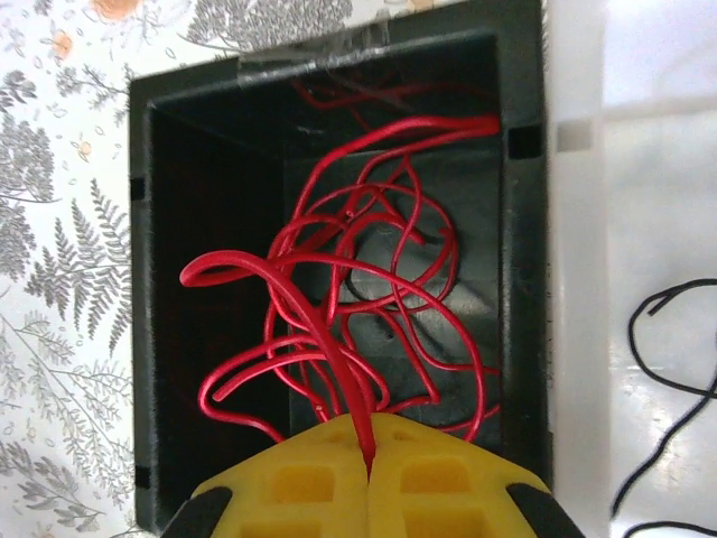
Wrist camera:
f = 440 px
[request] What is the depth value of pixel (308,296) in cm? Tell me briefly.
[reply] Roughly 19.8 centimetres from the viewpoint.
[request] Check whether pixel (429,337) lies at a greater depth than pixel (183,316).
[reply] yes
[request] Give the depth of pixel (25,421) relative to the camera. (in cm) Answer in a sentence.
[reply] Its depth is about 27.4 centimetres.
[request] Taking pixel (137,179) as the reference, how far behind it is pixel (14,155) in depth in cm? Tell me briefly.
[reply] Something like 14.0 centimetres.
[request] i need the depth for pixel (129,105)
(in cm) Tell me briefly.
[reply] Estimated at 13.5 centimetres.
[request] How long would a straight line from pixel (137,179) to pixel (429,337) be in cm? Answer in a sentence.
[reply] The distance is about 12.0 centimetres.
